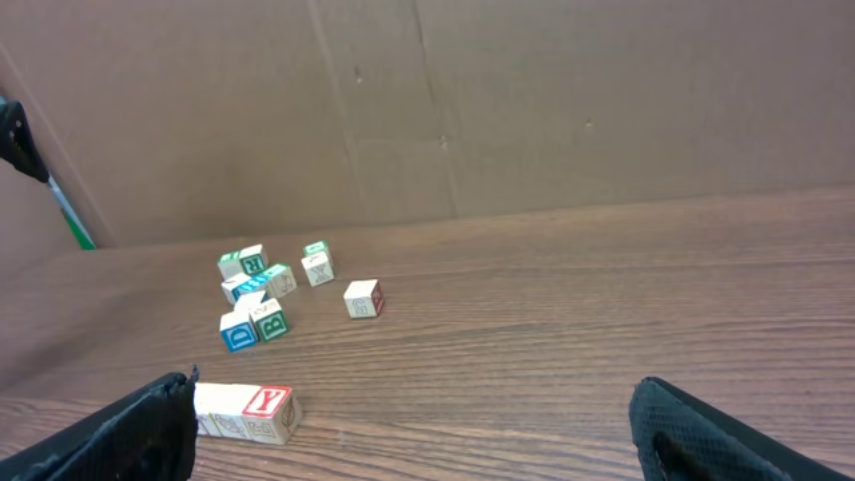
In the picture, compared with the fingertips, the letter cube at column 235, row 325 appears higher.
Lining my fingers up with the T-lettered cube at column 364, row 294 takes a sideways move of 6.5 centimetres to the left.
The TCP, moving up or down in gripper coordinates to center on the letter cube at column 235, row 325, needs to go 19.9 centimetres down.
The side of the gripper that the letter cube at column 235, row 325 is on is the left.
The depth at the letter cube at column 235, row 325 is 45.2 centimetres.
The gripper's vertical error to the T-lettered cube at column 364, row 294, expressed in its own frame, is 17.1 centimetres down.
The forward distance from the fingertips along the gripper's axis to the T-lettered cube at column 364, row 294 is 31.7 centimetres.
